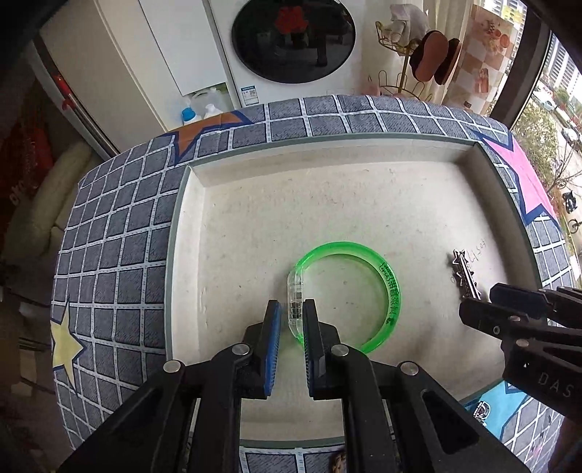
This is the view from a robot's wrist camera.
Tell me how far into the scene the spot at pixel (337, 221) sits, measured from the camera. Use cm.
17.4 cm

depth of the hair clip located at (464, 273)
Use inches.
5.5 in

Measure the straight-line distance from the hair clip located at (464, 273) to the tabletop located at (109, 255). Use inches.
13.8 in

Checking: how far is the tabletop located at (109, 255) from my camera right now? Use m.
0.193 m

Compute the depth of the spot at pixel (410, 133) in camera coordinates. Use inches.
6.5 in

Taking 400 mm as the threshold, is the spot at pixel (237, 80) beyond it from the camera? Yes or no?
yes

